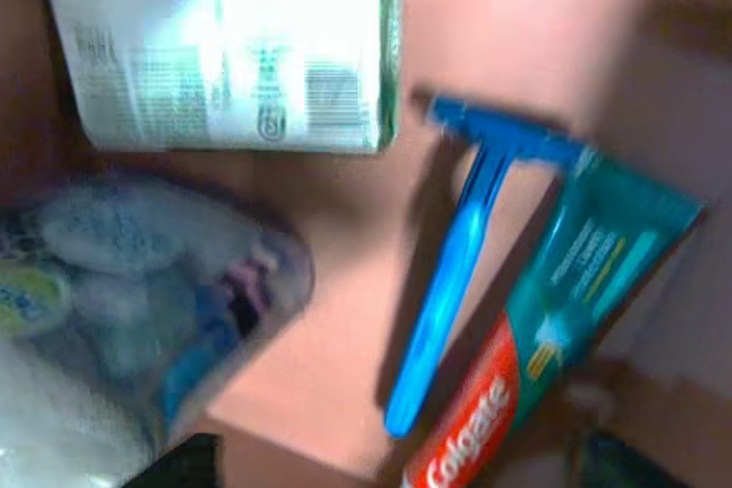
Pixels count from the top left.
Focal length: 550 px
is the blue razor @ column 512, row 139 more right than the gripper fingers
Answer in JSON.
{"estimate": true}

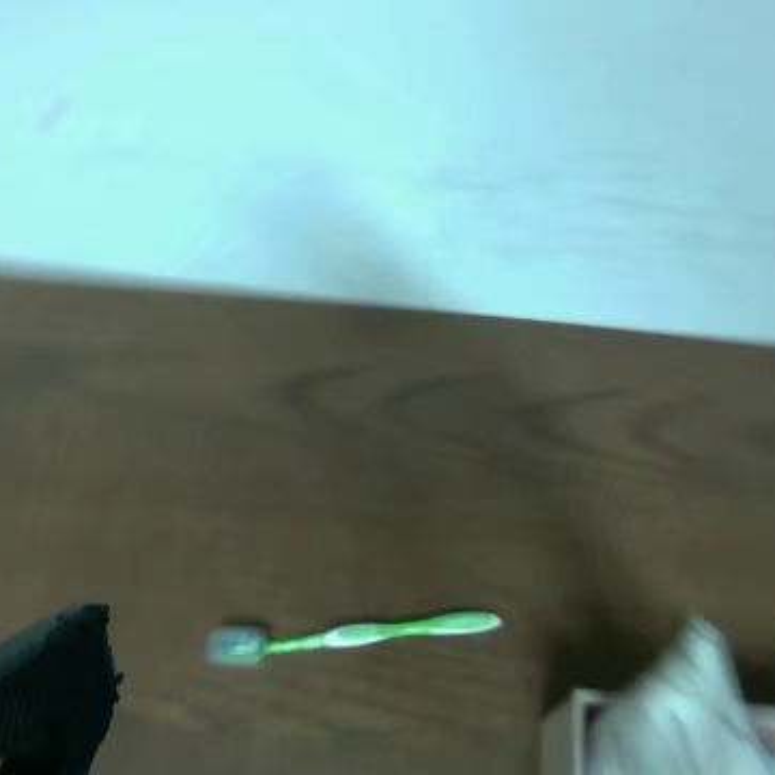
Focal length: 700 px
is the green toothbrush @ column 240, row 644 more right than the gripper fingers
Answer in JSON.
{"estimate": false}

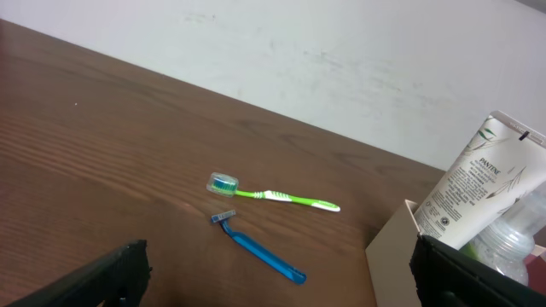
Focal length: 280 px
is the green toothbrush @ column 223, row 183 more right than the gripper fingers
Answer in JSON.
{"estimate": false}

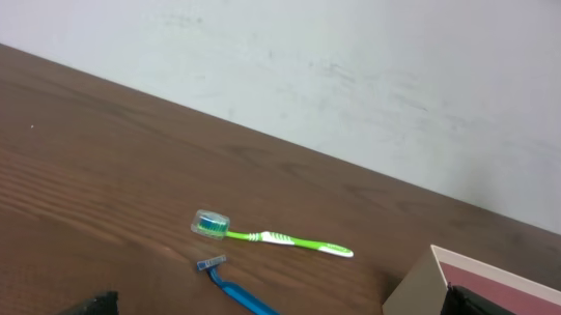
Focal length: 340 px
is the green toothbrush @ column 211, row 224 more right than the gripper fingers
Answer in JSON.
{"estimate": false}

